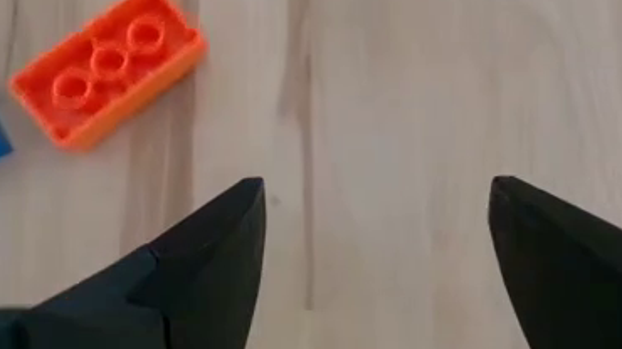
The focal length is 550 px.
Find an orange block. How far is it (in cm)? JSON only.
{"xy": [91, 83], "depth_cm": 19.5}
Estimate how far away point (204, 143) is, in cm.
21.4
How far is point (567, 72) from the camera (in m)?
0.240
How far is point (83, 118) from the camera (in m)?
0.198
